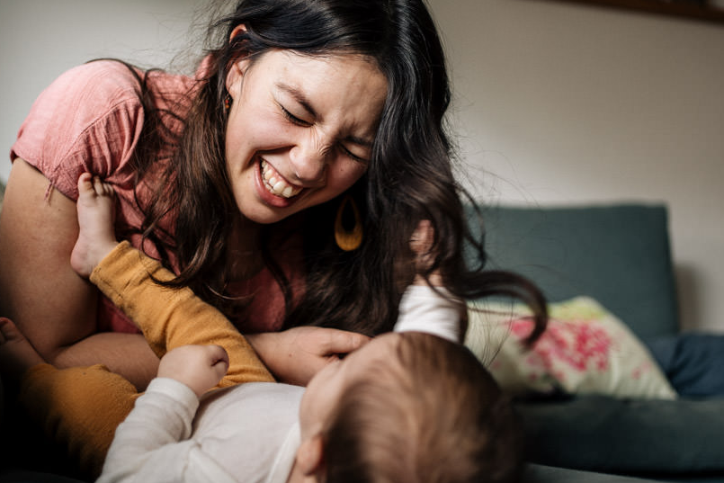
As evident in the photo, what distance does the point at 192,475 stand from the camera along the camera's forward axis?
1.73ft

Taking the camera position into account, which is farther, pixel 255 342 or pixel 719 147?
pixel 719 147

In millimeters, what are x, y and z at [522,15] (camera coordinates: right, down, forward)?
(584, -826, 2288)

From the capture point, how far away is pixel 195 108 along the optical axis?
0.85 m

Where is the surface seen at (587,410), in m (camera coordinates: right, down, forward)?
(0.44, 0.33, 1.23)

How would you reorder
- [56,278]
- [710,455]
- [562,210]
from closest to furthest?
[56,278], [710,455], [562,210]

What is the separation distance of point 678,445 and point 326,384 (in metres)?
0.96

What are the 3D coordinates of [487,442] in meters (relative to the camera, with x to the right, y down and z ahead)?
(0.10, 0.16, 0.50)

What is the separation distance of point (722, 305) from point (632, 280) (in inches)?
34.5

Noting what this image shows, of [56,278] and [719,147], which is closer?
[56,278]

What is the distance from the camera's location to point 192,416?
2.00 feet

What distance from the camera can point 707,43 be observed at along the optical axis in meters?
2.63

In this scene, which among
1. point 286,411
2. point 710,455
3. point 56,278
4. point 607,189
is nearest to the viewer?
point 286,411

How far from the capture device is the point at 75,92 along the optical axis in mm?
833

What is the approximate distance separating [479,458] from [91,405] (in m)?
0.41

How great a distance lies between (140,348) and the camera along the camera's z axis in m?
0.83

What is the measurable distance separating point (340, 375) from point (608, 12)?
2373 millimetres

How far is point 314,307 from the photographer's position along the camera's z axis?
96 centimetres

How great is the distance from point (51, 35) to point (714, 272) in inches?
99.1

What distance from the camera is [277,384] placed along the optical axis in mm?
681

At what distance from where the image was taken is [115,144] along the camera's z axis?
0.82 meters

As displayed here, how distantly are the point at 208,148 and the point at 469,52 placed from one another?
1576 millimetres

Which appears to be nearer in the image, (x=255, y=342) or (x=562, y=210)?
(x=255, y=342)
